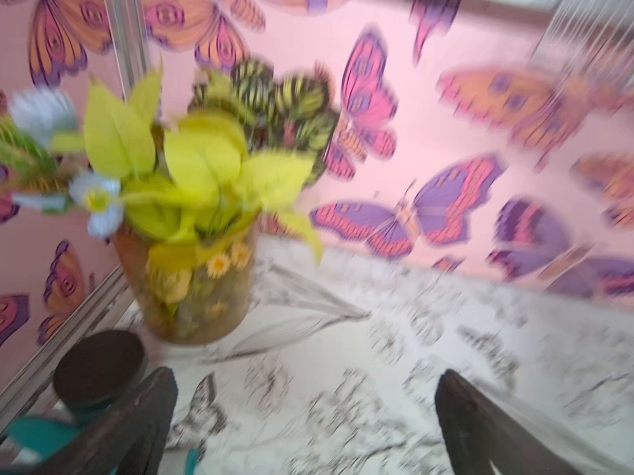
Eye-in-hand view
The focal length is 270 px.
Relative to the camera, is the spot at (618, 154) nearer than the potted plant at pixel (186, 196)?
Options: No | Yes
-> No
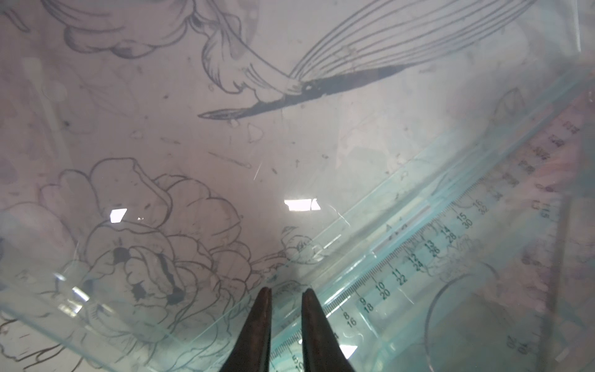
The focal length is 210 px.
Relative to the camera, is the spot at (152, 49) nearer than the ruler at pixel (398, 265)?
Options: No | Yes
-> Yes
